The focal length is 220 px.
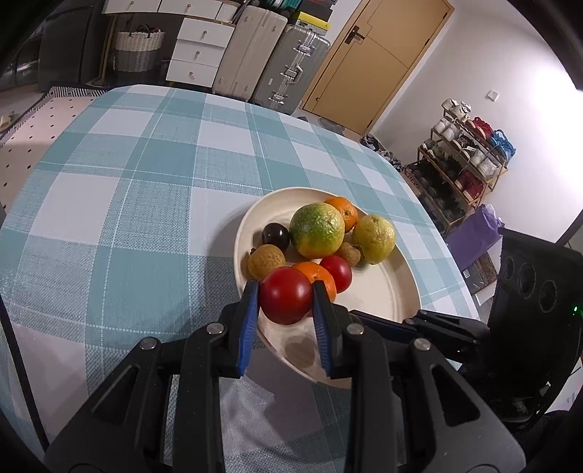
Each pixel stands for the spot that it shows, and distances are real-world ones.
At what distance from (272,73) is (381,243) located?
1.505 meters

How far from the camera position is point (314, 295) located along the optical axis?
0.111 m

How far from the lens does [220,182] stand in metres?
0.218

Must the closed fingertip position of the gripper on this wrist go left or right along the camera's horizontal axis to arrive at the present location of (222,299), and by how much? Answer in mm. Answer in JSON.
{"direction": "left", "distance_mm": 43}

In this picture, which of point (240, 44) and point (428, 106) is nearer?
point (240, 44)

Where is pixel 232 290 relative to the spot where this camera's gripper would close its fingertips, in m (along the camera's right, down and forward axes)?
(-0.038, 0.010, 0.023)

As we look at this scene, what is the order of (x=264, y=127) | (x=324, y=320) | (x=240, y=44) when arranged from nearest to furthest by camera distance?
(x=324, y=320) < (x=264, y=127) < (x=240, y=44)

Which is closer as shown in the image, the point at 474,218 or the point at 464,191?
the point at 474,218

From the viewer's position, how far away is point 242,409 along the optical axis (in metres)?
0.101

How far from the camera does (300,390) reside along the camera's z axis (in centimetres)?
12.4

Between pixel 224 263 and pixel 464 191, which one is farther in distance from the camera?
pixel 464 191

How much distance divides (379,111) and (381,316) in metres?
2.598

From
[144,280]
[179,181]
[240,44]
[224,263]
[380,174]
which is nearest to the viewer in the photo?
[144,280]

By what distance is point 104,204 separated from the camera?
5.53 inches

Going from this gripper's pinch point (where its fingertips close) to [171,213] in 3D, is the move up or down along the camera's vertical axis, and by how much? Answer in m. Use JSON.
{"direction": "up", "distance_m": 0.047}

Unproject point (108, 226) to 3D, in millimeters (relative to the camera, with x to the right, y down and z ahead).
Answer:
(-137, -1, 133)

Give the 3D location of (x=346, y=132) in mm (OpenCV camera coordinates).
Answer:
(624, -977, 2114)

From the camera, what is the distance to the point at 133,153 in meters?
0.188

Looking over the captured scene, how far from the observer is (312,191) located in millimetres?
229

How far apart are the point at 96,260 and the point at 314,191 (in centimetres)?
20.9

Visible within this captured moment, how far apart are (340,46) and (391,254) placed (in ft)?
7.014

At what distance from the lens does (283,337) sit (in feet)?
0.464

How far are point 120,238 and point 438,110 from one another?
2.463 m

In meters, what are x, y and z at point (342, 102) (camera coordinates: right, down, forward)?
(0.586, -1.299, 2.017)

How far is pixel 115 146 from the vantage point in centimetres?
18.0

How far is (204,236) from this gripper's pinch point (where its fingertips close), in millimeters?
81

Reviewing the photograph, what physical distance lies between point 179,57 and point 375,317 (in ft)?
5.360
